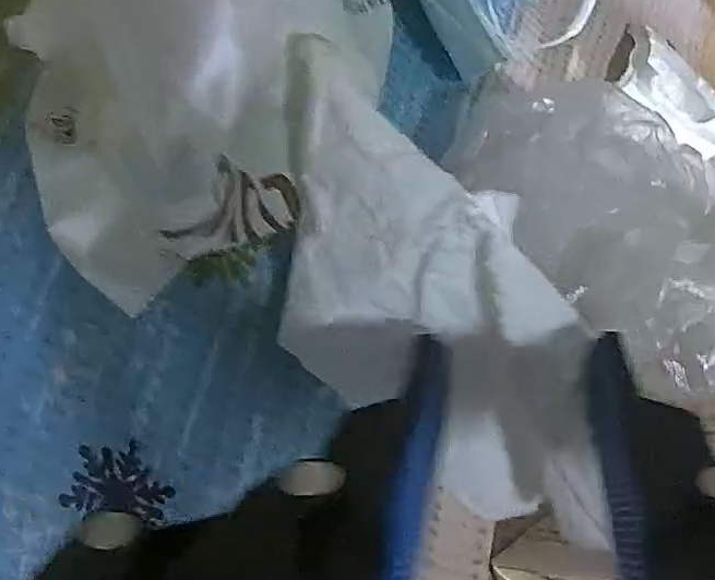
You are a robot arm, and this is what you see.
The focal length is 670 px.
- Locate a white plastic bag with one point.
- 203,43
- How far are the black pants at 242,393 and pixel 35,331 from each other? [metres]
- This photo doesn't show any black pants.
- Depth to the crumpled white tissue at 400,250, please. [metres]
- It's 0.118 m away.
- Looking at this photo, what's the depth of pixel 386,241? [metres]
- That's 0.119 m.
